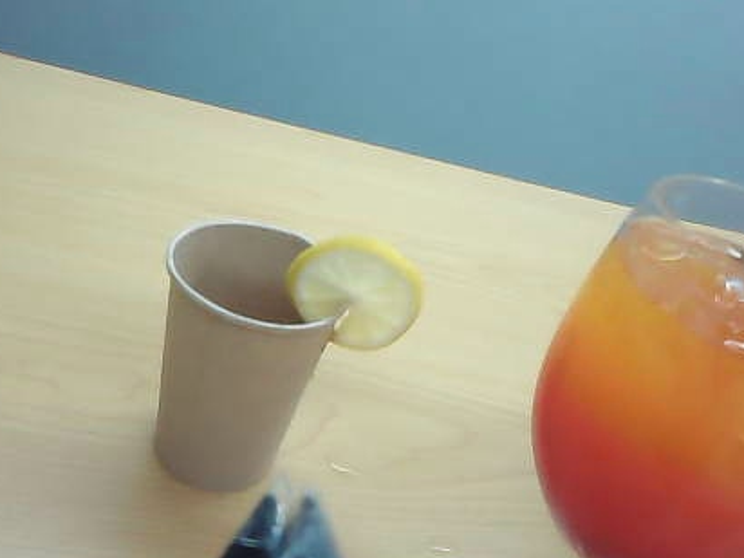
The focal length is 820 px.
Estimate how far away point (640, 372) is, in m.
0.19
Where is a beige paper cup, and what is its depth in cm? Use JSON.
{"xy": [242, 354], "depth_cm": 29.9}
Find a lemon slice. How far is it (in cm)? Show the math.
Position in the image: (358, 280)
Endpoints: (304, 251), (409, 328)
Size in the image = √((409 - 304)² + (328 - 251)²) = 130 px
Physical size ≈ 5.1 cm
Depth = focal length · physical size / size in the image = 820 · 5.1 / 130 = 32.2 cm
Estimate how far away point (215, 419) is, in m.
0.32
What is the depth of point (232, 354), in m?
0.30
